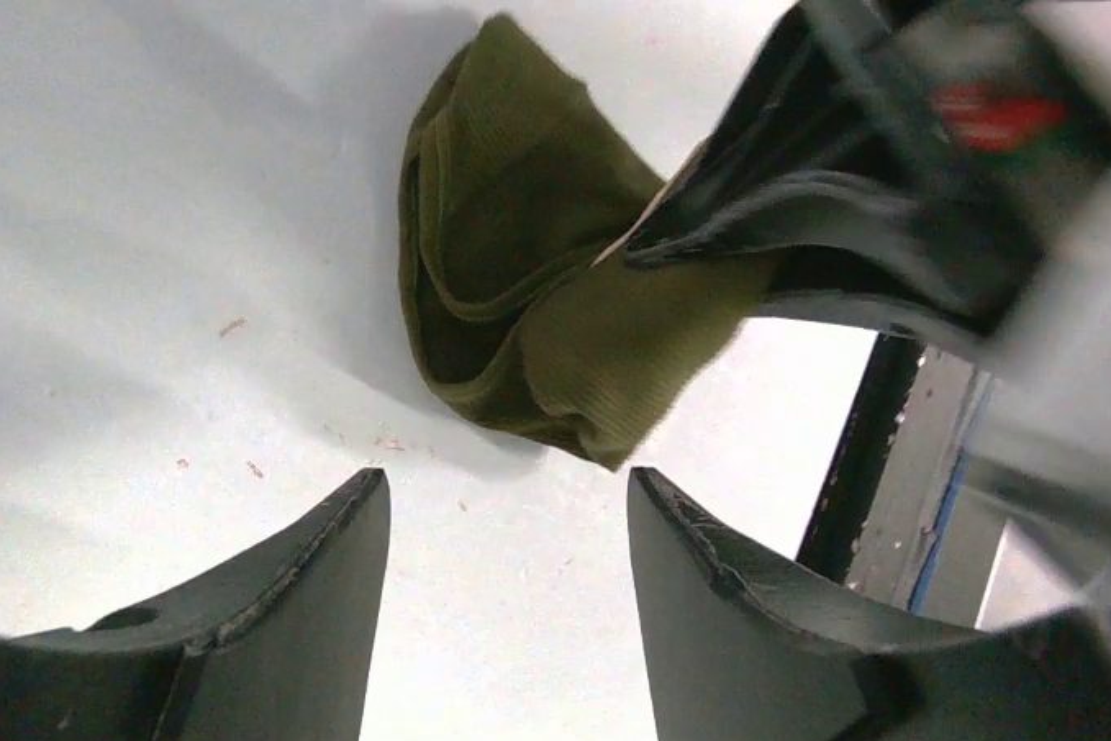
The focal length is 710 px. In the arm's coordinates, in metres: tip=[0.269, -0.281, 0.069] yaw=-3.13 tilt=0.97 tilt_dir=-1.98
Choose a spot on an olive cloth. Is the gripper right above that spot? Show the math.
Olive cloth: pixel (564, 343)
Where the gripper would land: (394, 458)
Error right in the image: about 0.032 m
Error up in the image: about 0.032 m
Image right, in the arm's axes = (cos(yaw), sin(yaw)) = (cos(-3.13), sin(-3.13)) = (-1.000, -0.012)
Image up, in the arm's axes = (-sin(yaw), cos(yaw)) = (0.012, -1.000)
Move = error right * image right + error up * image up = 0.032 * (-1.000, -0.012) + 0.032 * (0.012, -1.000) = (-0.032, -0.032) m
Target = tip + move = (0.269, -0.281) + (-0.032, -0.032) = (0.237, -0.313) m
Length of the move = sqrt((-0.032)^2 + (-0.032)^2) = 0.045 m
Lined up (within 0.02 m)? 0.045 >= 0.02, so no
